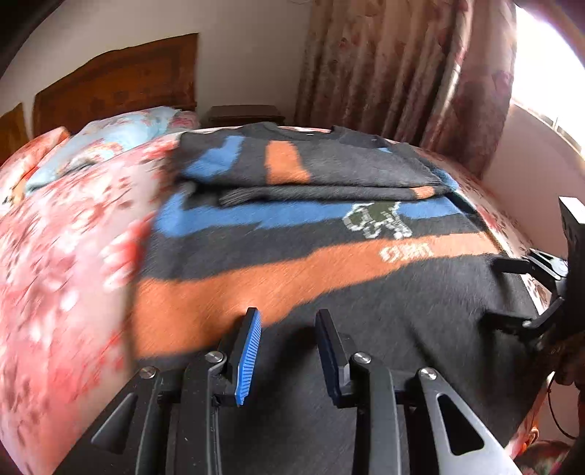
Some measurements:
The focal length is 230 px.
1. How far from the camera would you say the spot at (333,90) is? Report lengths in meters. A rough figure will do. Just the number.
0.93
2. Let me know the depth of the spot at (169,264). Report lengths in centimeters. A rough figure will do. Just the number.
14
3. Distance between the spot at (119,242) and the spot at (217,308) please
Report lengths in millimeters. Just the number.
120
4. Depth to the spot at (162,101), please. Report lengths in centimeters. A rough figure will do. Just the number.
105
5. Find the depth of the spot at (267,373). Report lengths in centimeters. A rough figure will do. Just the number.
11
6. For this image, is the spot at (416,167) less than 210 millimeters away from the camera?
no
